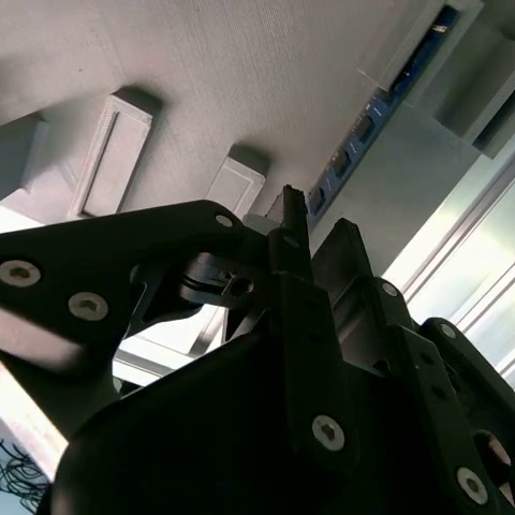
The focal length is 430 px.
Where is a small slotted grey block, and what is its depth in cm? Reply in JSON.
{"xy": [129, 112], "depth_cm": 15.4}
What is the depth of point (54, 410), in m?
0.064
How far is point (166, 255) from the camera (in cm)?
9.6
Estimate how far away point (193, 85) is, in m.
0.159
